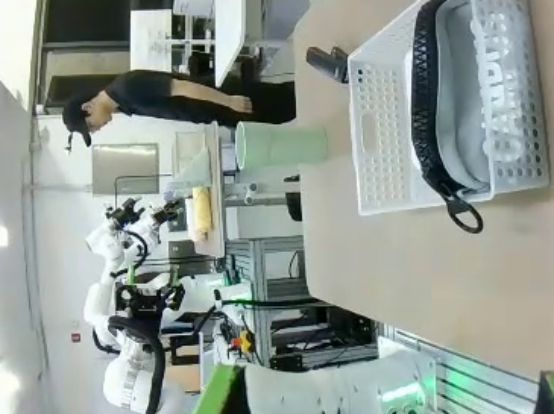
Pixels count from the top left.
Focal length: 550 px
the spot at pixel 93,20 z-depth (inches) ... 174.4
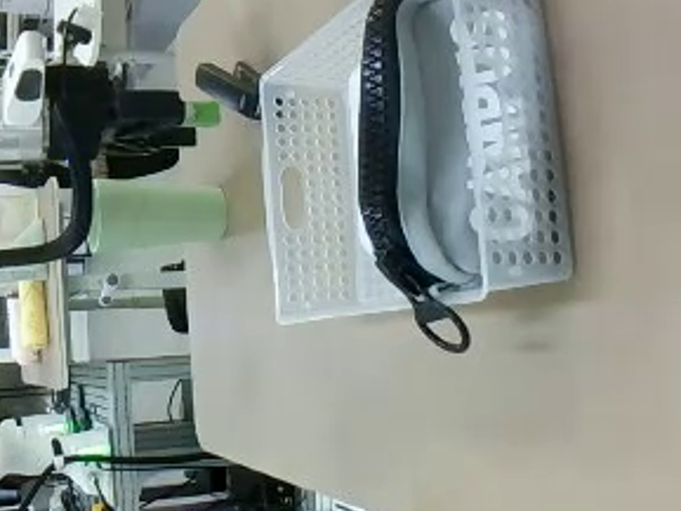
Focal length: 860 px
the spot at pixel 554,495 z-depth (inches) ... 23.4
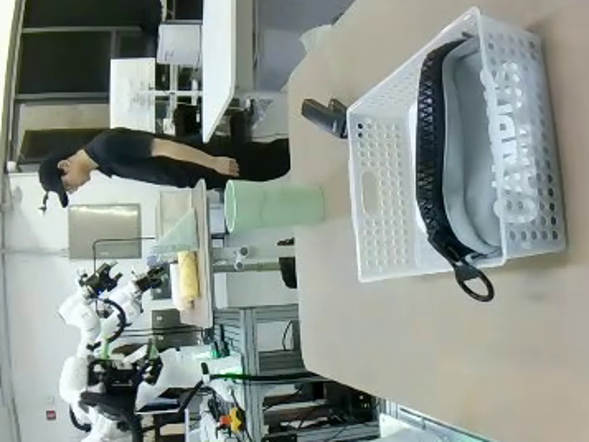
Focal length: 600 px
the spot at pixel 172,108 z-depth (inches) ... 144.0
